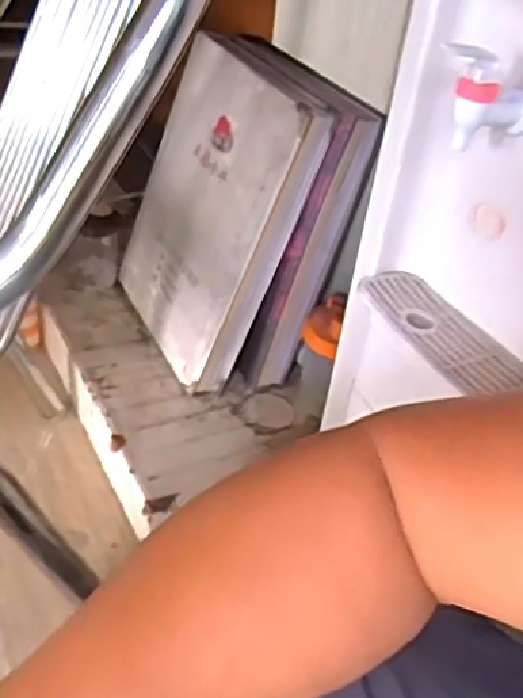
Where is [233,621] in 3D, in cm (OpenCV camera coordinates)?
(-1.2, 11.0, 32.8)

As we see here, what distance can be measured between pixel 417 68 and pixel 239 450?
59.7 cm

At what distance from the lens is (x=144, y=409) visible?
3.507 feet

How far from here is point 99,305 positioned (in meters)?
1.243

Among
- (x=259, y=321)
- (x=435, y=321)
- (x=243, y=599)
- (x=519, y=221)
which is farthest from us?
(x=259, y=321)

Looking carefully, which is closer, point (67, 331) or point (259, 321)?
point (259, 321)

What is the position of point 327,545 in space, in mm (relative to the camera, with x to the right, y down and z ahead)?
(27, 82, 341)

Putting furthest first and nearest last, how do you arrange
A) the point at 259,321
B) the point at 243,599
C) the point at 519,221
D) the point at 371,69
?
the point at 259,321 > the point at 371,69 > the point at 519,221 > the point at 243,599

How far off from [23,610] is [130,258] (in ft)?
1.853

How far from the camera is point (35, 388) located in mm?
1131

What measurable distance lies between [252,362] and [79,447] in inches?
10.91

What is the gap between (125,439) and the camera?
101.6cm

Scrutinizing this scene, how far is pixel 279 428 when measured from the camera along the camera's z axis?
3.572 ft

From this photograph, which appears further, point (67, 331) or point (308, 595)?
point (67, 331)

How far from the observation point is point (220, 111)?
3.388ft

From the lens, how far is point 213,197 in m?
1.055

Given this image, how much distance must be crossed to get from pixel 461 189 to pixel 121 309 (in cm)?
75.4

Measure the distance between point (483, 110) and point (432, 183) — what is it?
0.342 feet

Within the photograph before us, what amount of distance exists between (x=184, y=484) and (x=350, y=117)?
0.485 metres

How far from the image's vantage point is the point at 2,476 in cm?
67.0

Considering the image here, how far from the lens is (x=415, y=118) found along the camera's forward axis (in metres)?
0.574

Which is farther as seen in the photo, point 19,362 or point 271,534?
point 19,362

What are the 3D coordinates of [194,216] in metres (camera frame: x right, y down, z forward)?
(-0.096, -0.189, 1.091)
